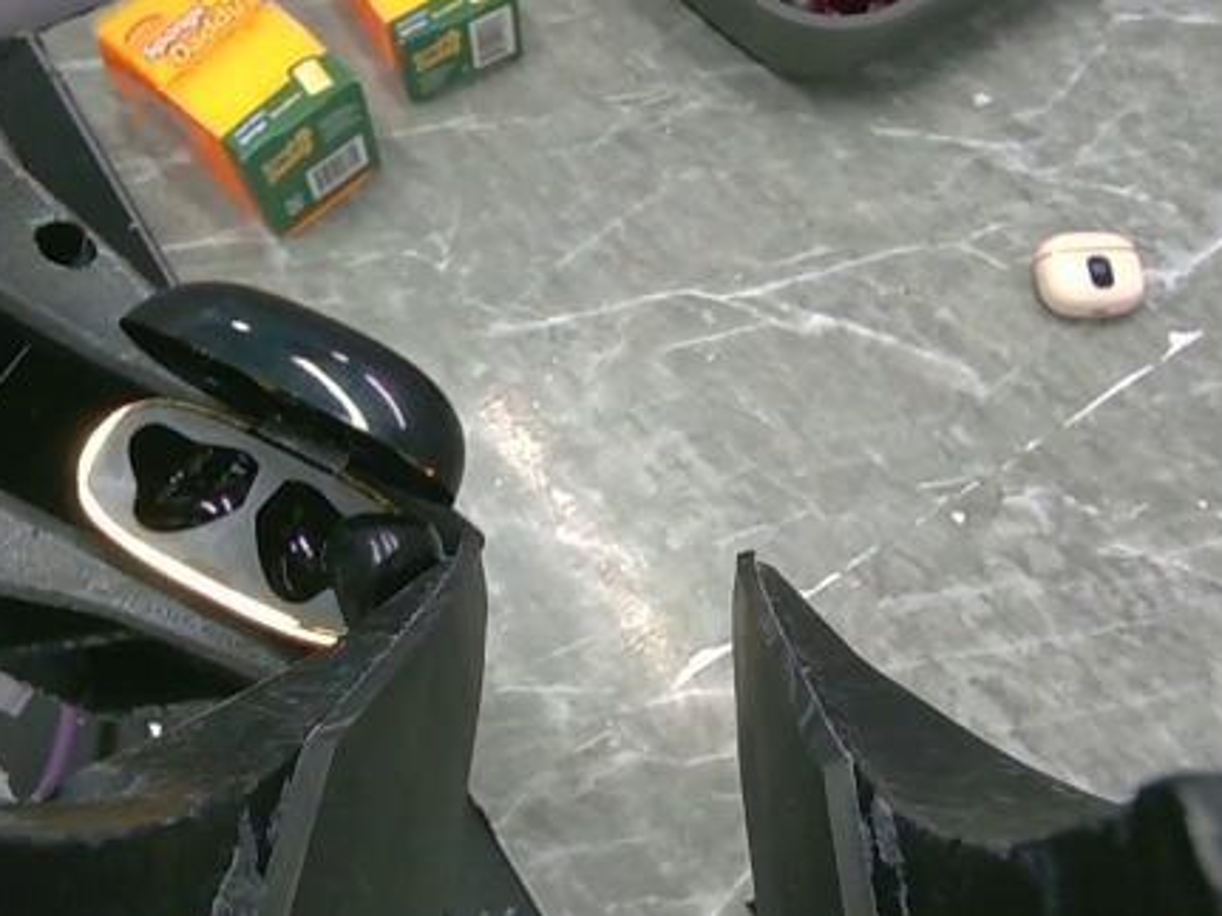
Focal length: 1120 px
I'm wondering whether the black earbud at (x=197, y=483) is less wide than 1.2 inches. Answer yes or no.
yes

